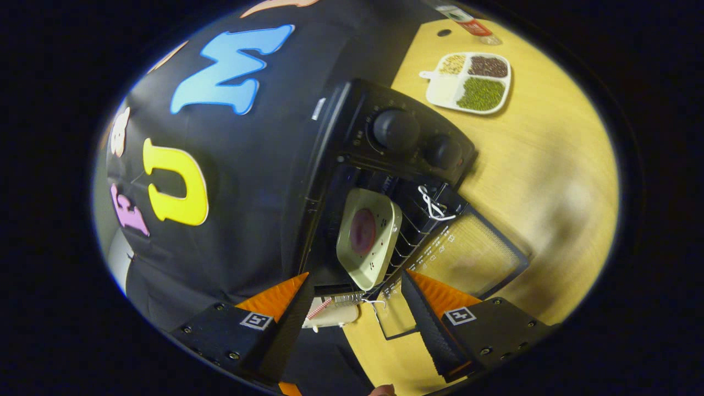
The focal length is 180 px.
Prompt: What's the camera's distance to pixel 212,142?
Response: approximately 15.4 in

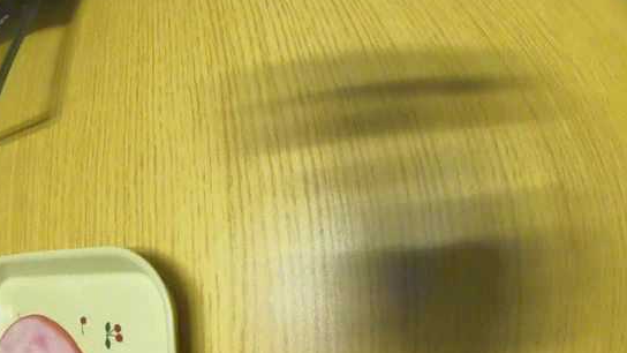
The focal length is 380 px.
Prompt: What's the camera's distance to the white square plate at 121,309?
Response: approximately 5.0 in

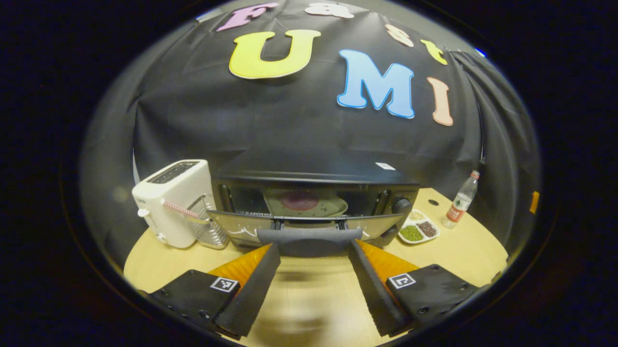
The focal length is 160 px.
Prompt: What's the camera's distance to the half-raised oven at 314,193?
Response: approximately 8.3 in

